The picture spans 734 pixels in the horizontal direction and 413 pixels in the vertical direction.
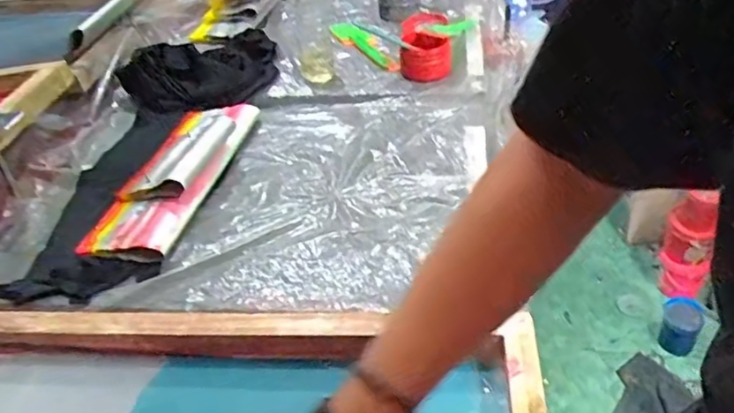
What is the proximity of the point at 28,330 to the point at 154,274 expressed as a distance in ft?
0.485

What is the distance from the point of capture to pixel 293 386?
60.3 centimetres

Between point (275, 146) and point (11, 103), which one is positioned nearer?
point (275, 146)

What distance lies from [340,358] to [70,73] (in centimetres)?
78.8

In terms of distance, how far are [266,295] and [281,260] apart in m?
0.056

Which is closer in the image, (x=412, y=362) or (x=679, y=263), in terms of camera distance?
(x=412, y=362)

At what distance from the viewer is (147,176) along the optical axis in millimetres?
874

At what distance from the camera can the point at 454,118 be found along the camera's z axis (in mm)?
968

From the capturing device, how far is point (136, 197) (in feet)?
2.827

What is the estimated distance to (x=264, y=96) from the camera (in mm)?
1121

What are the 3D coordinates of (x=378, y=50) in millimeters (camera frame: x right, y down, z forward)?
(22, -310, 1221)

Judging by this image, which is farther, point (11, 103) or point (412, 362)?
point (11, 103)

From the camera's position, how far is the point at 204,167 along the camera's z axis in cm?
92.0

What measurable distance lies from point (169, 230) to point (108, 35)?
71.5 cm

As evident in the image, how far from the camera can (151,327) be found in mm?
638

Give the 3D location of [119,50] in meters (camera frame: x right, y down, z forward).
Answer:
(-0.515, -0.324, 1.276)

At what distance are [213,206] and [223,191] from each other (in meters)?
0.038

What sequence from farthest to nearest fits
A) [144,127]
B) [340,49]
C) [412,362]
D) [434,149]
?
[340,49] > [144,127] > [434,149] > [412,362]

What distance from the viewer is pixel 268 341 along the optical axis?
2.028ft

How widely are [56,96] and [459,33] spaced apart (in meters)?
0.761

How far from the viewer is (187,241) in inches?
30.53

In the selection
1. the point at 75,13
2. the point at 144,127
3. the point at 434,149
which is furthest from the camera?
the point at 75,13

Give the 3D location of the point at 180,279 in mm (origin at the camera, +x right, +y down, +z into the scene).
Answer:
(-225, 88, 739)
